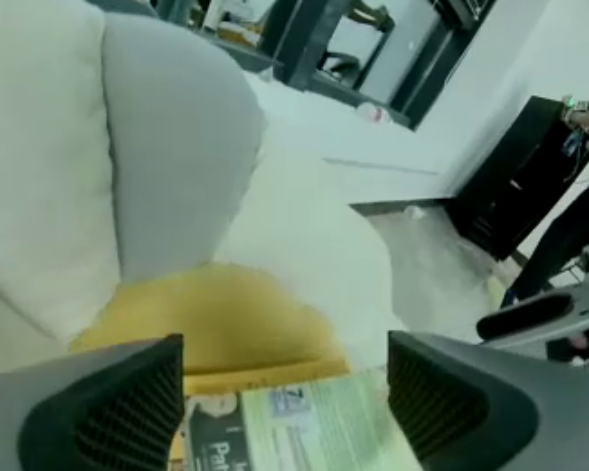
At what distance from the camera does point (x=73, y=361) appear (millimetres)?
56 mm
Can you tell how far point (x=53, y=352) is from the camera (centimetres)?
20.9 cm
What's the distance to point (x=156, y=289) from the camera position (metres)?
0.316 m
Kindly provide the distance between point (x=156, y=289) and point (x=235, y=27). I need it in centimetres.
448.3 cm
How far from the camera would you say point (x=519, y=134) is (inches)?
54.8 in
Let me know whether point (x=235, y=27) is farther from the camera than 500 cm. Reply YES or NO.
NO
